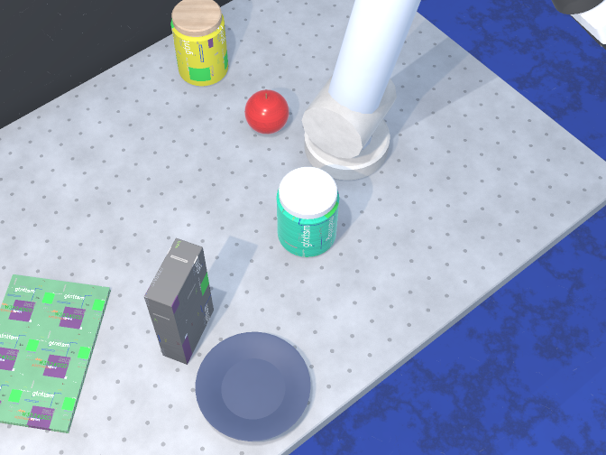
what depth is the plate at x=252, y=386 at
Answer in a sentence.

From the viewpoint of this photo, the plate at x=252, y=386 is 111.7 centimetres away.

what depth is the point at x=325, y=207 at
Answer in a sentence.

From the viewpoint of this photo, the point at x=325, y=207 is 113.8 centimetres away.

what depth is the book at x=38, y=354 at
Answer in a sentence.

From the viewpoint of this photo, the book at x=38, y=354 is 113.2 centimetres away.

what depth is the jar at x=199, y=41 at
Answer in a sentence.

From the viewpoint of this photo, the jar at x=199, y=41 is 131.1 centimetres away.

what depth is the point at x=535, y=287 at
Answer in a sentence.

From the viewpoint of this photo, the point at x=535, y=287 is 226.1 centimetres away.

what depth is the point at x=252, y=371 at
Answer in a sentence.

From the viewpoint of this photo, the point at x=252, y=371 is 112.9 centimetres away.

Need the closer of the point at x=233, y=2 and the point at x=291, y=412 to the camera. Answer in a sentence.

Of the point at x=233, y=2 and the point at x=291, y=412, the lower depth value goes to the point at x=291, y=412.

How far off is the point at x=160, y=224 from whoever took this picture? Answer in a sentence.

Relative to the camera, the point at x=160, y=224 sits at a depth of 125.8 centimetres.

